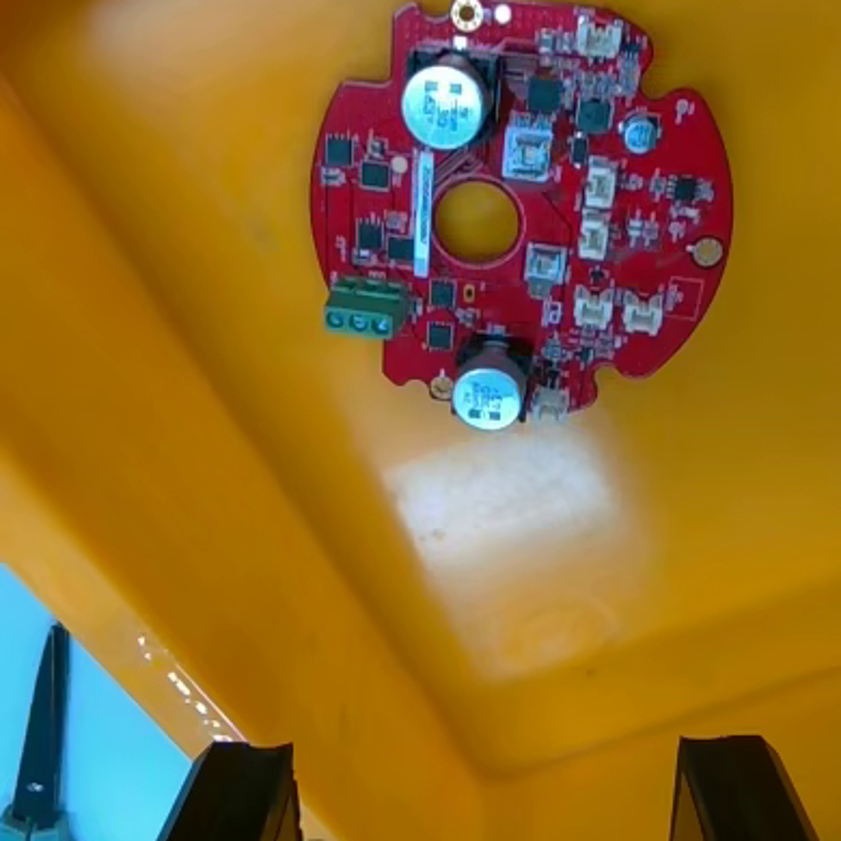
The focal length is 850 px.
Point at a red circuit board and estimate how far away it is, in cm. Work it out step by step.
Location: (527, 216)
Opposite edges: (311, 212), (732, 212)
Size in pixels = 732 - 311 = 421 px
Real size: about 9.0 cm
Depth = focal length * real size / size in pixels = 850 * 9.0 / 421 = 18.2 cm
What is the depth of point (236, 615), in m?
0.188
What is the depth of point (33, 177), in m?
0.172
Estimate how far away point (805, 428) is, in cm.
22.3
